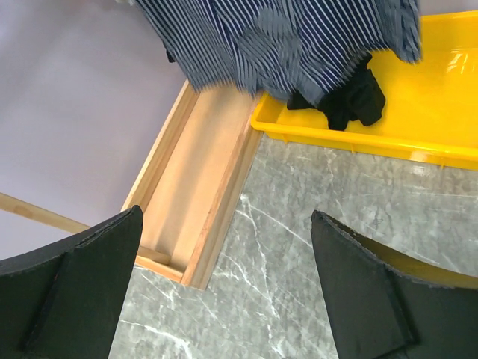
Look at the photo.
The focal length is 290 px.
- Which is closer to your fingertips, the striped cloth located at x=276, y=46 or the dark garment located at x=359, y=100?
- The striped cloth
